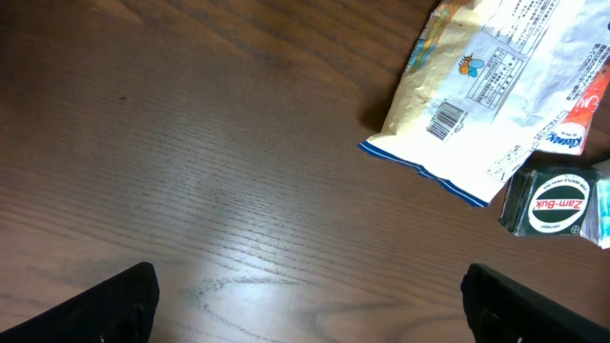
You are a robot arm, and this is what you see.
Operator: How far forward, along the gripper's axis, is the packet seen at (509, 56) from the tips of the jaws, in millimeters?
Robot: roughly 148 mm
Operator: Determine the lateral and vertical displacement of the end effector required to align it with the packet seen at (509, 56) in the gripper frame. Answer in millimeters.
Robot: right 135 mm / up 51 mm
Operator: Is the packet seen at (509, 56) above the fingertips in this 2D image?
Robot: yes
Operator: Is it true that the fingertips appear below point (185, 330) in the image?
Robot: no
